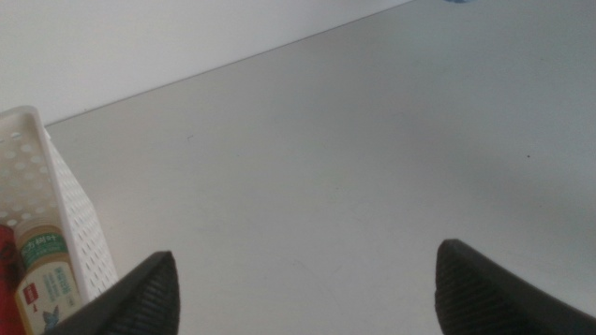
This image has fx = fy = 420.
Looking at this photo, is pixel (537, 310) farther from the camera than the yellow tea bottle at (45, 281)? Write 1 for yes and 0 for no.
0
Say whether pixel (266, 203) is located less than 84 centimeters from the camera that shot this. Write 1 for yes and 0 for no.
1
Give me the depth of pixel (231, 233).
about 44.7 centimeters
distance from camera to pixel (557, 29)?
about 61.0 centimeters
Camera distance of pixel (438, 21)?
about 64.7 centimeters
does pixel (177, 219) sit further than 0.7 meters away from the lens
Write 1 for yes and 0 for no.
0
